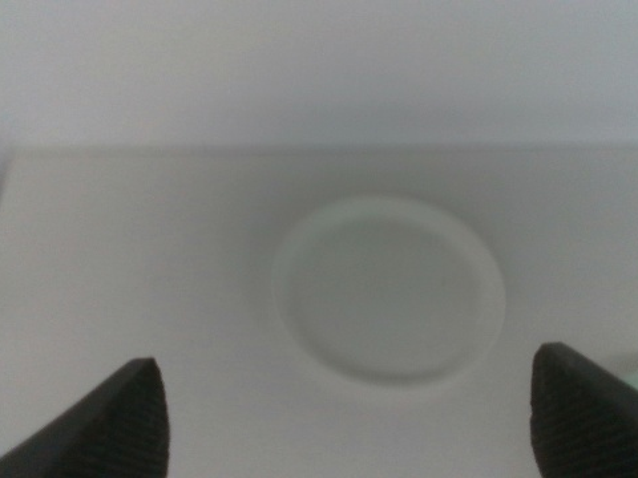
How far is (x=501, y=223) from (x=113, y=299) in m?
0.330

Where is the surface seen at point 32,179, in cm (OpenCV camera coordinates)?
(-25.0, -5.2, 53.8)

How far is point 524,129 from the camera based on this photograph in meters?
0.575

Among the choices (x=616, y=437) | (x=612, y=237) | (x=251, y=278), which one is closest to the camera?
(x=616, y=437)

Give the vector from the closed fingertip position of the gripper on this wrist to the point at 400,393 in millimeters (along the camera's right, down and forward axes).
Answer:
(51, 83, 313)

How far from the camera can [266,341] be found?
45.2 cm

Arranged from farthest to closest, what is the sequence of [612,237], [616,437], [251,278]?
[612,237]
[251,278]
[616,437]

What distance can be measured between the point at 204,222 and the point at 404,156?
20.0cm

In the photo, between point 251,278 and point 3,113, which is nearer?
point 251,278

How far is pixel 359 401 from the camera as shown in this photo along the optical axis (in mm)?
427

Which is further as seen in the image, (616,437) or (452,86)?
(452,86)

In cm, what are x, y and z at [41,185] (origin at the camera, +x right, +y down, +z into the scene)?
(-24.0, -4.7, 53.5)

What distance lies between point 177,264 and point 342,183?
0.536 feet

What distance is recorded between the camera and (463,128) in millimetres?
571

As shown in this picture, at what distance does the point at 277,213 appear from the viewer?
524 millimetres

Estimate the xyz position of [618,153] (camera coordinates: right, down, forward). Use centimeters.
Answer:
(29.6, -8.5, 58.6)

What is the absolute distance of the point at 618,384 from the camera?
0.097 metres

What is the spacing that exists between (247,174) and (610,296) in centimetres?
32.8

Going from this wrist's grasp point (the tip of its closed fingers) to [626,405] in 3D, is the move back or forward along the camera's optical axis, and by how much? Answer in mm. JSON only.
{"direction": "back", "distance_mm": 30}

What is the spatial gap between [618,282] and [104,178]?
1.480 feet

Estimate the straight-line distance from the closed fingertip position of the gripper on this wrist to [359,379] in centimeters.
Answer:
32.7

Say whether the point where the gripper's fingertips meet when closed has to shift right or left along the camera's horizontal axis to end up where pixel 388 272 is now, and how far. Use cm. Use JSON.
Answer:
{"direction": "right", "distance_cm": 4.9}

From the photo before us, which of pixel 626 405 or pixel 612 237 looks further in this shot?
pixel 612 237

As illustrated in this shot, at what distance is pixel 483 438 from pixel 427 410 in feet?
0.137

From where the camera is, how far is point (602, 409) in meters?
0.090

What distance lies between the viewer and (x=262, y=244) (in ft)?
1.655

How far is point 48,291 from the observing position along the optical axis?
0.472 m
